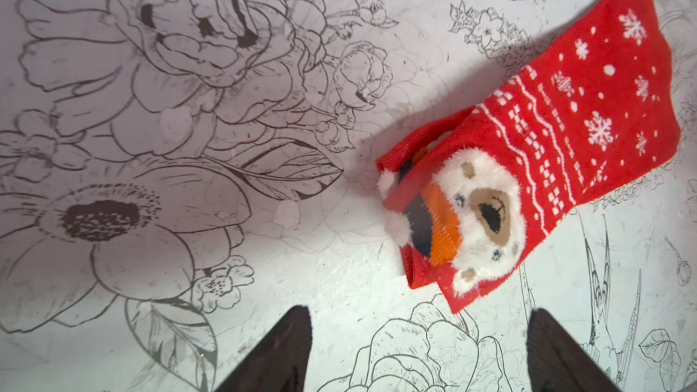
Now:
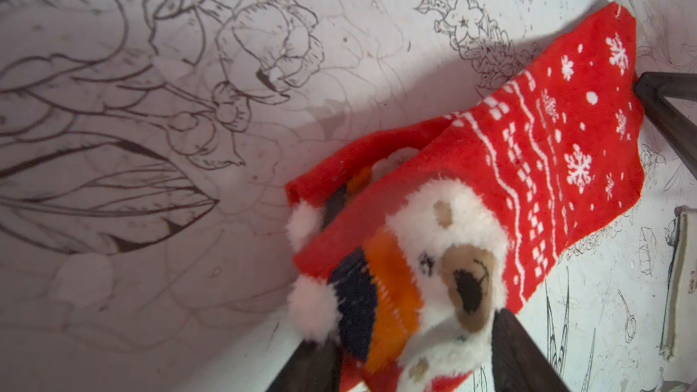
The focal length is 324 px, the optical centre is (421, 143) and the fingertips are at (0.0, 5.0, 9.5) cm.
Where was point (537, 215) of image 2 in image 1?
[549, 169]
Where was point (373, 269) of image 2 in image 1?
[428, 204]
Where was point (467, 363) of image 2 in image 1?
[501, 270]
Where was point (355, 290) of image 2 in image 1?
[418, 217]
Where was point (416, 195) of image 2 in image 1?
[449, 160]
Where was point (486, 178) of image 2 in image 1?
[498, 145]
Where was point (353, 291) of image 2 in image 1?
[417, 218]
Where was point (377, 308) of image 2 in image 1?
[433, 227]
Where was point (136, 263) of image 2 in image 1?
[308, 205]
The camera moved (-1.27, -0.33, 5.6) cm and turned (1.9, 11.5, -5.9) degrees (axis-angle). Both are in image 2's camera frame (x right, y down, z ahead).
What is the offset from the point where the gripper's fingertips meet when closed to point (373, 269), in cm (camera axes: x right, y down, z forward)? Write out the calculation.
Match in image 1: (428, 204)
Lens distortion: small
Corrected for the turn = (428, 204) rotated by (-1.9, -11.5, 5.9) degrees = (355, 213)
Parallax in y = 213 - 269 = -56 px
Pixels from centre = 213 - 143 = 70 px
Depth = (focal length * move down - pixels from centre * move ahead) / parallax = (324 * (-0.33) - 70 * 5.6) / (-56) = (-106.92 - 392) / (-56) = -498.92 / (-56) = 8.9 cm
Right of the camera ~ -1.3 cm
Down from the camera ~ 3.3 cm
Offset = (right, down, depth) - fingertips = (-1.3, 3.3, 8.9) - (0.0, 5.0, 9.5) = (-1.3, -1.7, -0.6) cm
Between the fingers? no
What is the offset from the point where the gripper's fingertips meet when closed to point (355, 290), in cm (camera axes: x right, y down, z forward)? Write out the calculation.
Match in image 1: (418, 217)
Lens distortion: small
Corrected for the turn = (418, 217) rotated by (-1.9, -11.5, 5.9) degrees = (343, 226)
Parallax in y = 226 - 290 = -64 px
Pixels from centre = 226 - 143 = 83 px
Depth = (focal length * move down - pixels from centre * move ahead) / parallax = (324 * (-0.33) - 83 * 5.6) / (-64) = (-106.92 - 464.8) / (-64) = -571.72 / (-64) = 8.9 cm
Right of the camera ~ -1.8 cm
Down from the camera ~ 3.8 cm
Offset = (right, down, depth) - fingertips = (-1.8, 3.8, 8.9) - (0.0, 5.0, 9.5) = (-1.8, -1.2, -0.6) cm
Between the fingers? maybe
